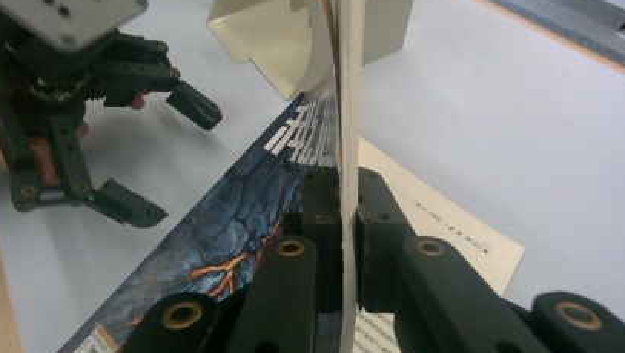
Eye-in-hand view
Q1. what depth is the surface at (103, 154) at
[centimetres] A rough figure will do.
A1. 28

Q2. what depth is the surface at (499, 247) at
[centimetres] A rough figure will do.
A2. 22

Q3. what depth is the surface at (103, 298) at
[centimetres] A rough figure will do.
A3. 21

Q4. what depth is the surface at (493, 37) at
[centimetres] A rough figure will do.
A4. 34

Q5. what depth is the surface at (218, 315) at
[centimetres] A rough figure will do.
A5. 6

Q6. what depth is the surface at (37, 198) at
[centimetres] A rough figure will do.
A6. 16

